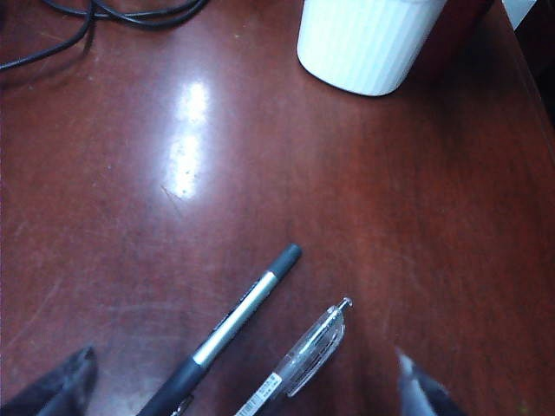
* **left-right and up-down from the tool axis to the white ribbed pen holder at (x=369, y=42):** Right 62 mm, up 50 mm.
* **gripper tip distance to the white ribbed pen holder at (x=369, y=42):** 225 mm.
